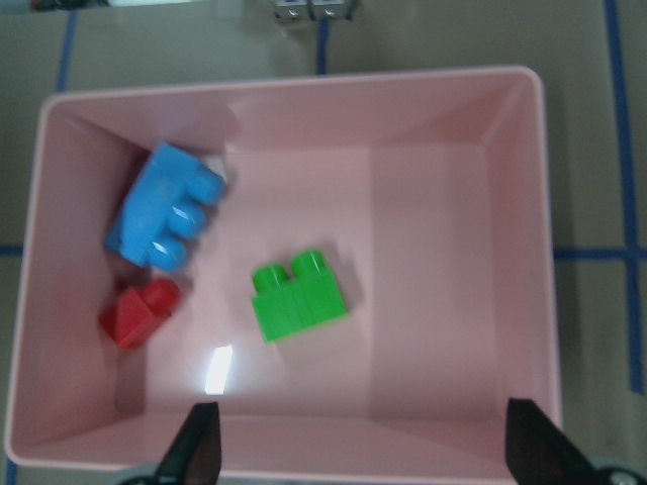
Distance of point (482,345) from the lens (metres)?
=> 0.353 metres, roughly.
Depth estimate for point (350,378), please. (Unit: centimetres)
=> Roughly 36.1 centimetres.
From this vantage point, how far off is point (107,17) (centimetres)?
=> Point (107,17) sits about 44.2 centimetres away.
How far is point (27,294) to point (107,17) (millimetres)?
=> Around 284 millimetres, point to point.
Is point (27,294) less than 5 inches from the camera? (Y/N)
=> N
